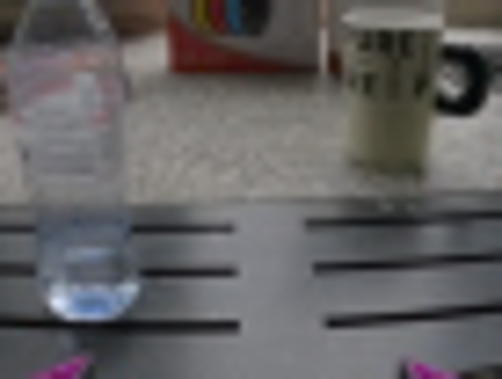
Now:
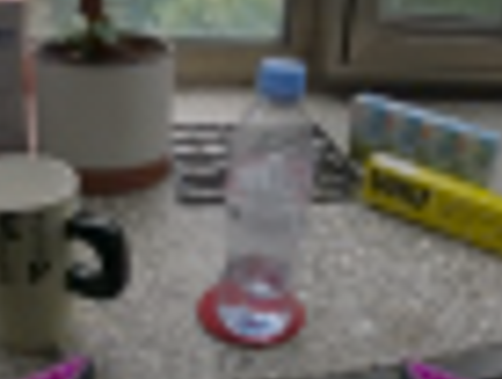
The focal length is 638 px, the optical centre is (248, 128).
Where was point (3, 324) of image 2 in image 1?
[374, 144]
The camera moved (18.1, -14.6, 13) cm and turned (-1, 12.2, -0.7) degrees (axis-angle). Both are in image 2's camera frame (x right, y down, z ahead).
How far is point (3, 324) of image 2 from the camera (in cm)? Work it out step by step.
In image 1: (374, 144)
Lens distortion: too large to triangulate
Depth by eye ≈ 44.2 cm
